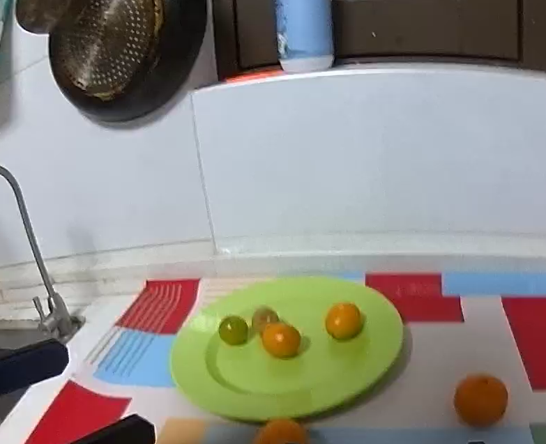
How far away does the spot at pixel (x=302, y=56) sit from the point where this was shot, in centimeters? Tell me briefly. Somewhere near 44.4 centimeters.
I'd like the distance from the camera to the spot at pixel (x=34, y=247). Answer in centimeters. Tell me briefly. Somewhere near 50.2 centimeters.
Which is farther from the spot the photo was taken from, the spot at pixel (x=538, y=342) or the spot at pixel (x=495, y=35)? Tell me briefly. Probably the spot at pixel (x=495, y=35).
